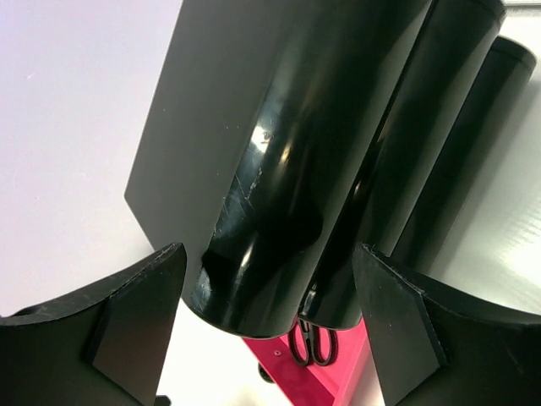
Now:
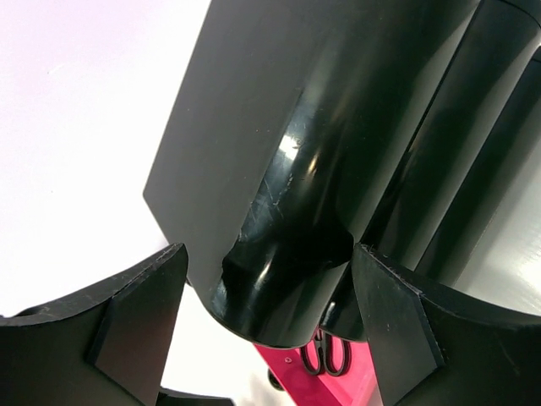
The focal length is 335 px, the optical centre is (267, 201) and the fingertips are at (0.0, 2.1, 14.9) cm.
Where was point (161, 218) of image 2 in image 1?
[143, 219]
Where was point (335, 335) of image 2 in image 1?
[319, 325]
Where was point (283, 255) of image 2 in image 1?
[260, 247]
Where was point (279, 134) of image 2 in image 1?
[248, 130]
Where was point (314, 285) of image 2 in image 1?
[291, 275]
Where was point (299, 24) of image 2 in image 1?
[267, 22]
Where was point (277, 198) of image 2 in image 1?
[248, 192]
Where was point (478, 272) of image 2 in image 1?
[454, 255]
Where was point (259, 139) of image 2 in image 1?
[230, 135]
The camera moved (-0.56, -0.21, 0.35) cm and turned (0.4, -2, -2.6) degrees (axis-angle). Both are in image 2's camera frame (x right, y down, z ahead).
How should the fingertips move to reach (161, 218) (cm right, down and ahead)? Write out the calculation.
Match in image 1: (143, 219)
Lens distortion: small
With the camera's turn undone = (143, 219) rotated by (-0.4, 2, 2.6) degrees = (155, 216)
Disparity in x = 155 − 161 = -6 px, too small to triangulate
Depth ≈ 20.9 cm
Right of the camera = (x − centre x) × depth ÷ focal length = (161 − 267) × 20.9 ÷ 335 = -6.6 cm
Down from the camera = (y − centre y) × depth ÷ focal length = (218 − 201) × 20.9 ÷ 335 = 1.1 cm
From the fingertips = (right, down, depth) − fingertips = (-6.6, 1.1, 20.9) − (0.0, 2.1, 14.9) = (-6.6, -1.0, 6.0) cm
Between the fingers? no
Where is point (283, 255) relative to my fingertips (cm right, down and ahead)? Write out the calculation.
Match in image 1: (260, 247)
Lens distortion: small, but the point shifts too little to triangulate reliably
Depth ≈ 13.2 cm
Right of the camera = (x − centre x) × depth ÷ focal length = (283 − 267) × 13.2 ÷ 335 = 0.6 cm
Down from the camera = (y − centre y) × depth ÷ focal length = (255 − 201) × 13.2 ÷ 335 = 2.1 cm
From the fingertips = (right, down, depth) − fingertips = (0.6, 2.1, 13.2) − (0.0, 2.1, 14.9) = (0.6, 0.0, -1.7) cm
Between the fingers? maybe
